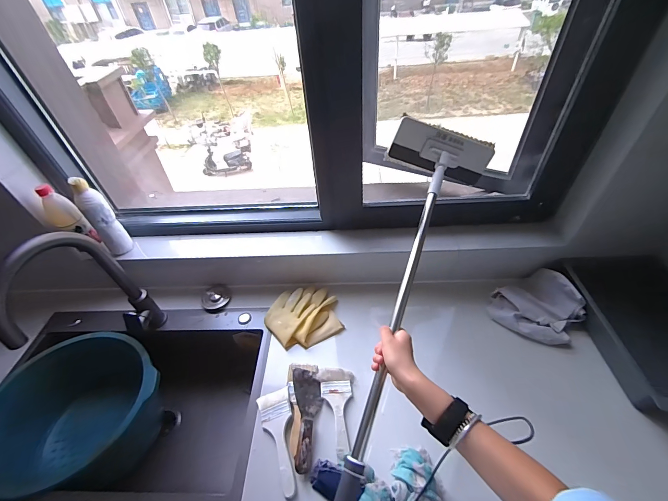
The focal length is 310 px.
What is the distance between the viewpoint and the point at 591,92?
0.665 m

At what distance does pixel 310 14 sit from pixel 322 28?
3.5 cm

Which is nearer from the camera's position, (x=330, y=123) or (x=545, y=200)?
(x=330, y=123)

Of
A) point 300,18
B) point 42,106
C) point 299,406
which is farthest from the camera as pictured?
point 42,106

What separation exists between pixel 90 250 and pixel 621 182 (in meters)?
1.215

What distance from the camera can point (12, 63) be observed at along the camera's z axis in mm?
708

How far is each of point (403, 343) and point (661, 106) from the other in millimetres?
661

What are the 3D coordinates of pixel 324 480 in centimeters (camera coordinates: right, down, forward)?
(-1.8, 43.7, 59.4)

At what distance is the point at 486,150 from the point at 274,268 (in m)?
0.690

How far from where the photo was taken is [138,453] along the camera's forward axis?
33.10 inches

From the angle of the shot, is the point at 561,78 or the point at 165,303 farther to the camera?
the point at 165,303

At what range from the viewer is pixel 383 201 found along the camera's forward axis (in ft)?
2.771

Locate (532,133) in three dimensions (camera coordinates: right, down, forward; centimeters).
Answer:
(48.8, -28.7, 77.2)

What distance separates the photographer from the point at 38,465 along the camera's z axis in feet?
2.489

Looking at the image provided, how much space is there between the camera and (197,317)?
0.905 meters

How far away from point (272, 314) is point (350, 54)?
633 mm

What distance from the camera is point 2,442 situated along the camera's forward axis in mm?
735

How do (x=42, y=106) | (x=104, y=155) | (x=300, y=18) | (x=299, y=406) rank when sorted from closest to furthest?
1. (x=300, y=18)
2. (x=299, y=406)
3. (x=42, y=106)
4. (x=104, y=155)

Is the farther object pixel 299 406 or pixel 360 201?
pixel 360 201

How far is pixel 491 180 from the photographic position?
93.5 centimetres

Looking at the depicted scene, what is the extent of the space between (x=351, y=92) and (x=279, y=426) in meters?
0.719

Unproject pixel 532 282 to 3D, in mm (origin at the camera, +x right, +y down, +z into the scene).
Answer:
(533, 86, 842)

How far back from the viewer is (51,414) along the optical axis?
838 millimetres
